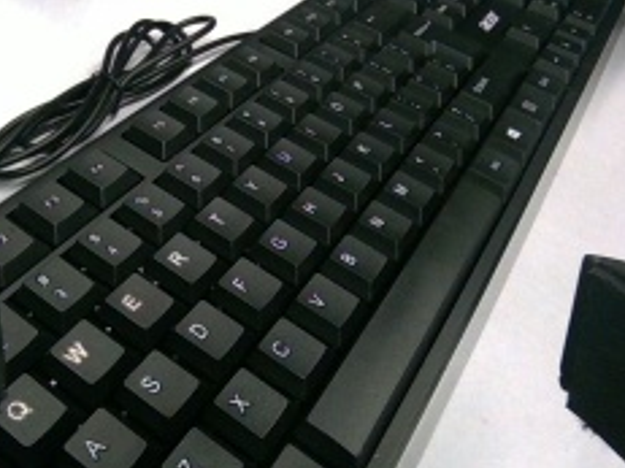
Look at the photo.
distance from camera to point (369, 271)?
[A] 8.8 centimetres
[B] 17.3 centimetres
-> [B]
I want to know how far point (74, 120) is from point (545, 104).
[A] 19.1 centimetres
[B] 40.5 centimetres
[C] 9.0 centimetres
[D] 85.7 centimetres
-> [A]
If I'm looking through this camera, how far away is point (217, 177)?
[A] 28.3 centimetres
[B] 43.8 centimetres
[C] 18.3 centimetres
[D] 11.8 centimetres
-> [C]
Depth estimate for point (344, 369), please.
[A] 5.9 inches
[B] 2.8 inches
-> [A]
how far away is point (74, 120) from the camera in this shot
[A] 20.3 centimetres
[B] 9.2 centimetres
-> [A]
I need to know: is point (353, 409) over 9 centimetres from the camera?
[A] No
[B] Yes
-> [B]
